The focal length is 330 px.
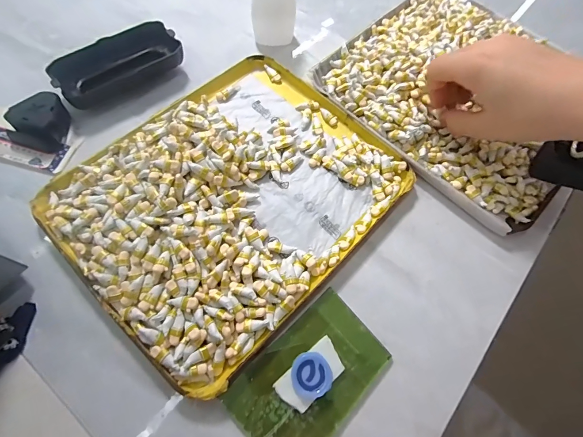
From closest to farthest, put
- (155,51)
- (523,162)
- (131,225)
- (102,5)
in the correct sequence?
1. (131,225)
2. (523,162)
3. (155,51)
4. (102,5)

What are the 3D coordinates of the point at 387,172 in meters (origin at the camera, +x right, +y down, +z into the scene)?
(0.083, -0.040, 0.280)

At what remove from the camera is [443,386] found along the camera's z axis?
0.735 ft

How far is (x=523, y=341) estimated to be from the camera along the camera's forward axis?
101.6cm

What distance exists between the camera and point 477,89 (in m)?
0.237

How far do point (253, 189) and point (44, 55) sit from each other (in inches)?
10.04

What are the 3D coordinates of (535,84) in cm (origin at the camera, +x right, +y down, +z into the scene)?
(15.9, -8.8, 21.3)

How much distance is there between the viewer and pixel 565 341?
3.210 ft

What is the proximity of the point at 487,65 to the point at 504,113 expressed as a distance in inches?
1.40

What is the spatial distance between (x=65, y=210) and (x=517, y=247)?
0.356 m

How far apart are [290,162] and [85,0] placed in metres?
0.299

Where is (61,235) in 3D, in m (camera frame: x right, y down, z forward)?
(-0.168, 0.012, 0.242)

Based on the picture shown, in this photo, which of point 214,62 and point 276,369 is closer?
point 276,369

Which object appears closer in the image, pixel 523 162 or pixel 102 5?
pixel 523 162

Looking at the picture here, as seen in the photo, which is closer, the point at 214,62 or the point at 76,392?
the point at 76,392

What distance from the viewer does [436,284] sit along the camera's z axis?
9.98 inches

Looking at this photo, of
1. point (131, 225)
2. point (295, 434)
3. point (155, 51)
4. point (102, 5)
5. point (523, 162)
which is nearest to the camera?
point (295, 434)

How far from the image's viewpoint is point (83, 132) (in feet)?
0.954

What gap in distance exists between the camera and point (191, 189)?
25.2 cm

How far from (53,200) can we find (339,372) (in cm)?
24.5

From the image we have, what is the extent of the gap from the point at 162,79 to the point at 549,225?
379 millimetres

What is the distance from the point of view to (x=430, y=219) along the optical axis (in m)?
0.276

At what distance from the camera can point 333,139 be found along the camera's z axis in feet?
0.984
